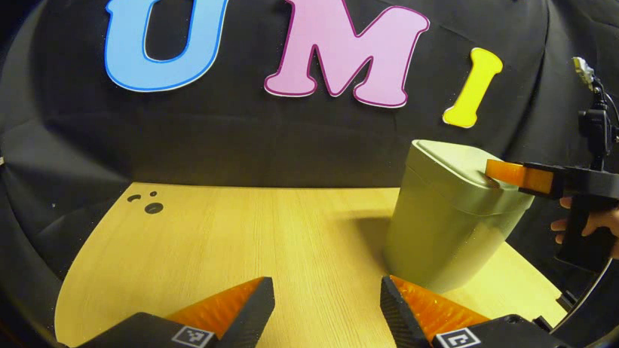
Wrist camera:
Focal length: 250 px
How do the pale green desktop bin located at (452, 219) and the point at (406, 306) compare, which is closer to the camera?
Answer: point at (406, 306)
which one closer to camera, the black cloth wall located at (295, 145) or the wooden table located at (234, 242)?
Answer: wooden table
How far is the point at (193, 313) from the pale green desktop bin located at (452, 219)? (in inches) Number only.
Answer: 12.9
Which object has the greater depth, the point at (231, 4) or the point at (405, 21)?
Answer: point at (405, 21)
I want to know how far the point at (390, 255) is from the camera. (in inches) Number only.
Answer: 18.5
